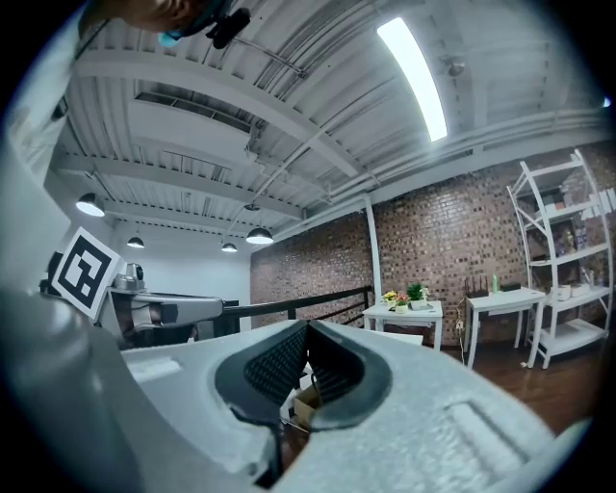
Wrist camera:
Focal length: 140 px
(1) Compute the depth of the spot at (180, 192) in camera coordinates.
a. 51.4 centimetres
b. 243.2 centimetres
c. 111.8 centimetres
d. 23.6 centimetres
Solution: b
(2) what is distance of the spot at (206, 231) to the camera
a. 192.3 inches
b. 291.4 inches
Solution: a
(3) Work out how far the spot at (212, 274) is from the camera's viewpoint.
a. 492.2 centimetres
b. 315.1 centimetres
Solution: a
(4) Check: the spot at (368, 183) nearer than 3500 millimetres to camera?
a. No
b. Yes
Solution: b
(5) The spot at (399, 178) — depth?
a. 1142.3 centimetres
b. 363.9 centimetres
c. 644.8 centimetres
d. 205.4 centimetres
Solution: d
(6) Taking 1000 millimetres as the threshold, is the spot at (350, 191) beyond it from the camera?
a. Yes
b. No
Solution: a
